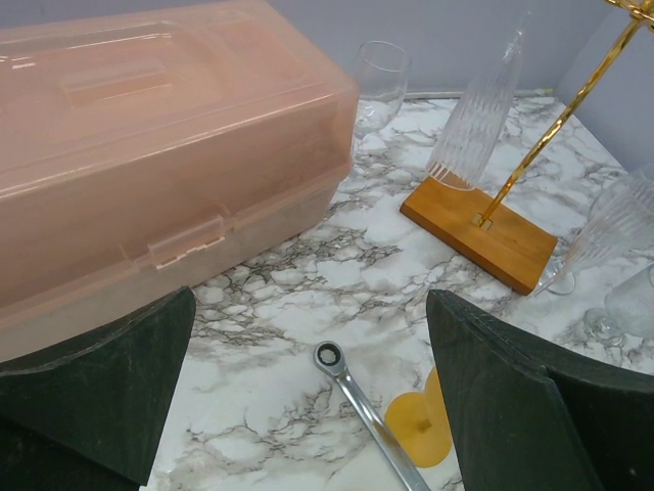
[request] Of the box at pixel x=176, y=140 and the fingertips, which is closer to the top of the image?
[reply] The box at pixel x=176, y=140 is closer to the top edge than the fingertips.
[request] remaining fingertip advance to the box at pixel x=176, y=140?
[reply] The forward offset of the box from the gripper's fingertips along the gripper's pointing direction is 176 mm.
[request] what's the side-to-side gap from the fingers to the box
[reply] Measured sideways from the fingers, the position of the box is 110 mm to the left.
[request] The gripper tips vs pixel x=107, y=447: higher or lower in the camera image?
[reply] The gripper tips are higher in the camera image.
